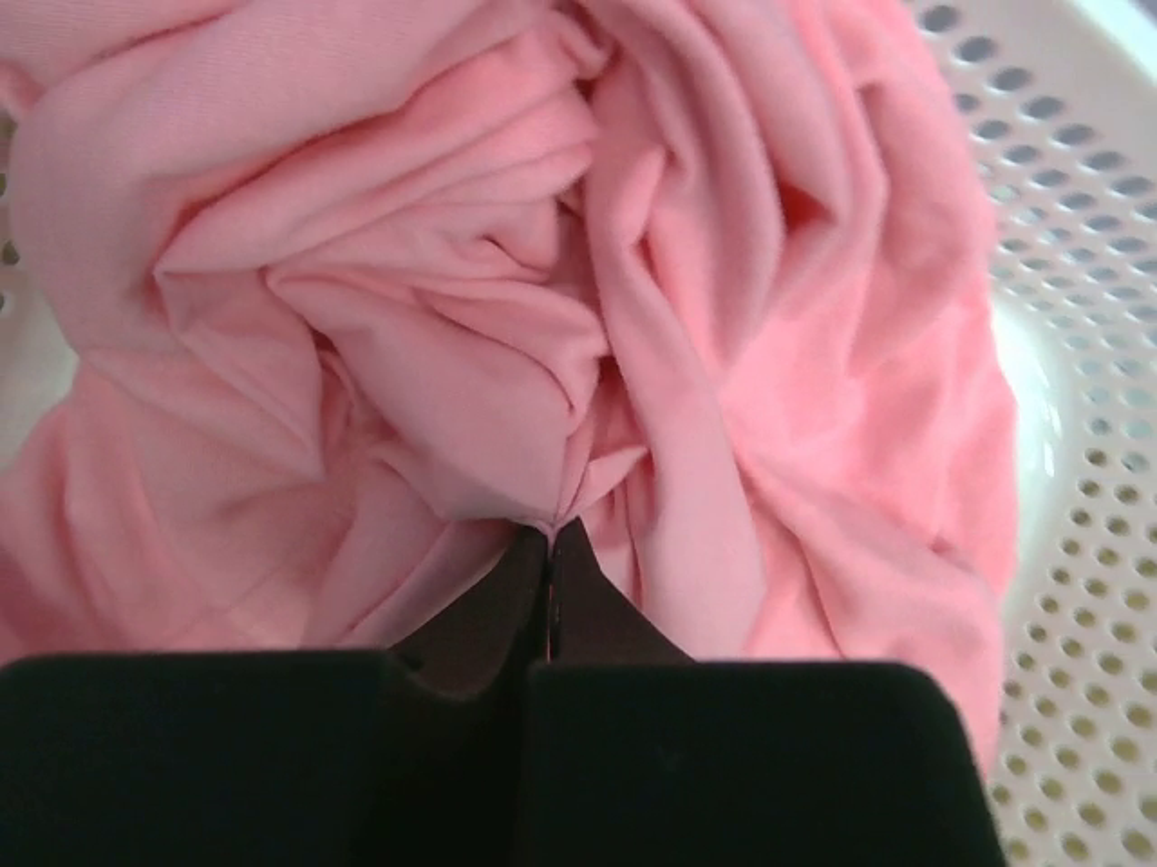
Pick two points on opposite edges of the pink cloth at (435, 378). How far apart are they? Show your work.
Real span ≈ 25.5 cm
Edges: (78, 378), (1000, 378)
Apparent span = 1000 - 78 = 922 px
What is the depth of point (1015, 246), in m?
0.21
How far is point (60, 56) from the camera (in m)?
0.11
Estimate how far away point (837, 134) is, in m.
0.14
